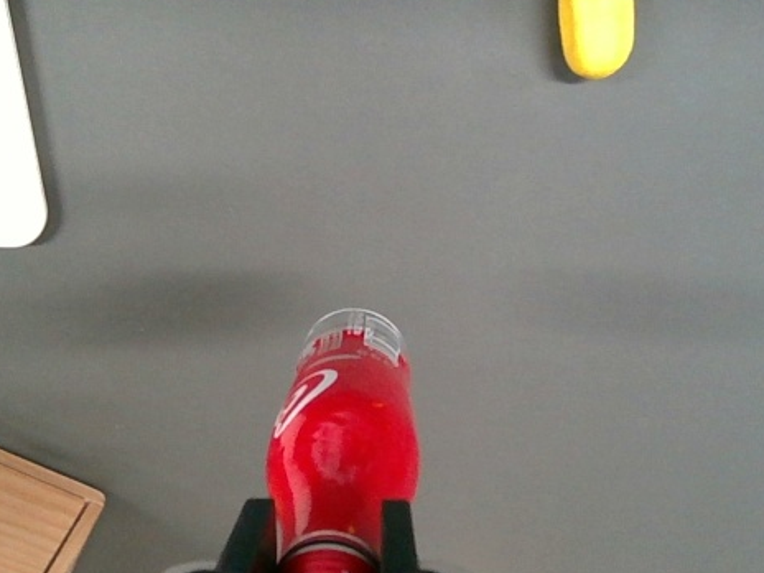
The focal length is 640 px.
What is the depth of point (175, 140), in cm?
50.4
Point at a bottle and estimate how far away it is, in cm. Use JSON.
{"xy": [344, 453], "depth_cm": 17.6}
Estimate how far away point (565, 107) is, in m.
0.50
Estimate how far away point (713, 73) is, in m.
0.49
